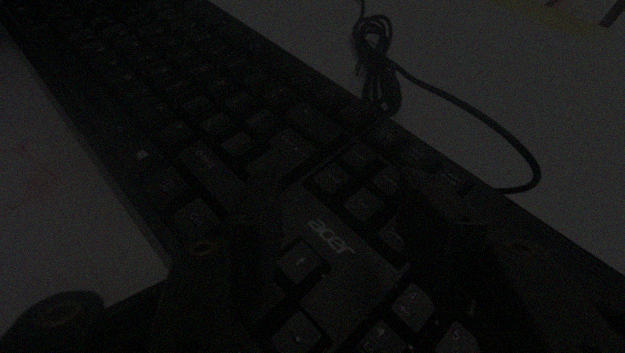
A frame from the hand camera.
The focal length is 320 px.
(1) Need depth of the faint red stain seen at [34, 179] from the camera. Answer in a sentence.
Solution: The faint red stain seen at [34, 179] lies at roughly 16.6 cm from the camera.
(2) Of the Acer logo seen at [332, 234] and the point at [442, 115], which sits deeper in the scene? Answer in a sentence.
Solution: Between the Acer logo seen at [332, 234] and the point at [442, 115], the object deeper in the scene is the point at [442, 115].
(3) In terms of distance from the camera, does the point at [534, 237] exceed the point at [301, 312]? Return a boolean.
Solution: True
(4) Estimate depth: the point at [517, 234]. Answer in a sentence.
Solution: Measured from the camera, the point at [517, 234] is 13.6 cm away.
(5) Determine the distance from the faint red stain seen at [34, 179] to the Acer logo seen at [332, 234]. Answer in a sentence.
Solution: The distance from the faint red stain seen at [34, 179] to the Acer logo seen at [332, 234] is 15.8 cm.
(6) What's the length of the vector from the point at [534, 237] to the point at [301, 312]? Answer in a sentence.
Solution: The point at [534, 237] and the point at [301, 312] sit about 10.4 cm from each other.
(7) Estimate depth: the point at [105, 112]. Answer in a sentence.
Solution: The point at [105, 112] sits 17.1 cm from the camera.
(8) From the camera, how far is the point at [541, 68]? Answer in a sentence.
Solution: Relative to the camera, the point at [541, 68] sits at a depth of 25.3 cm.
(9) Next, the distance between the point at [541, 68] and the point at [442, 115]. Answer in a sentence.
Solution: Taking depth into account, the point at [541, 68] and the point at [442, 115] are 11.7 cm apart.
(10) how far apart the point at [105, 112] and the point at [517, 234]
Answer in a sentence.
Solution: Going straight from the point at [105, 112] to the point at [517, 234] covers 21.1 cm.
